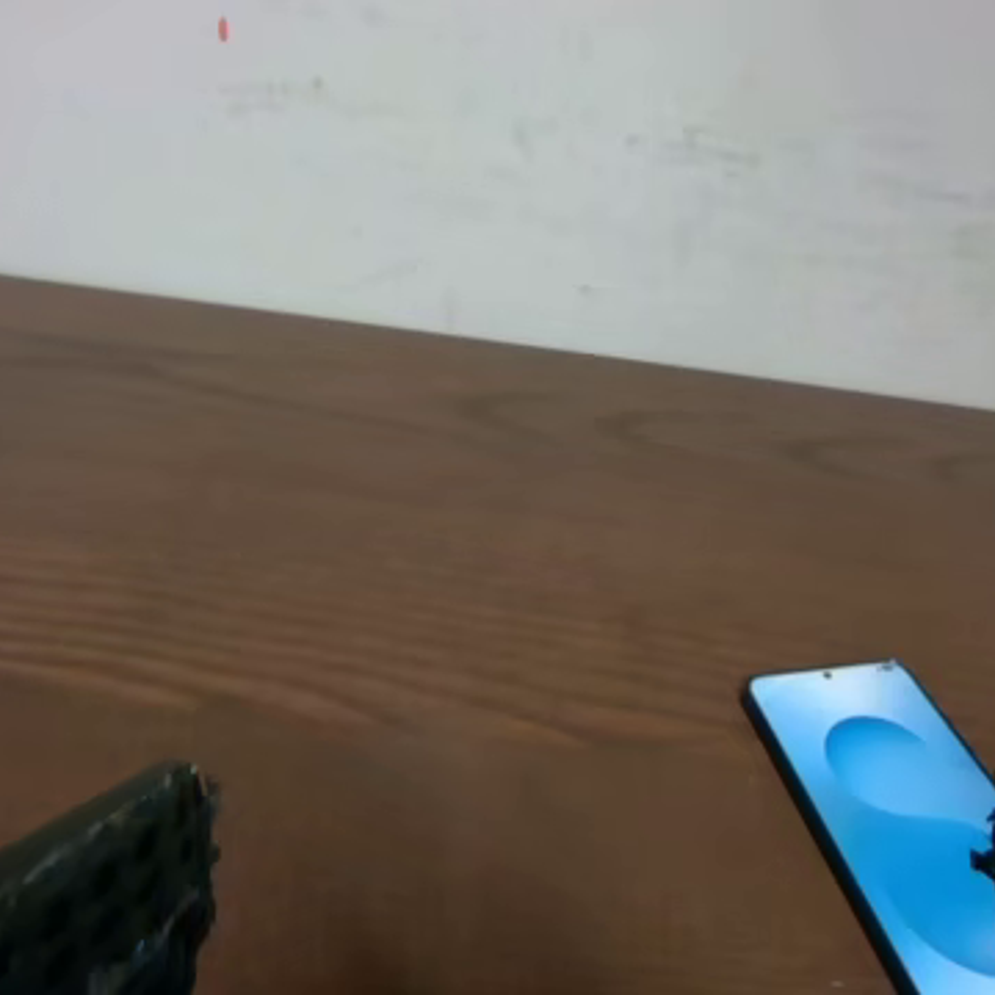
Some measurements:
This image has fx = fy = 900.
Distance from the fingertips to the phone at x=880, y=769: 25.5 cm.
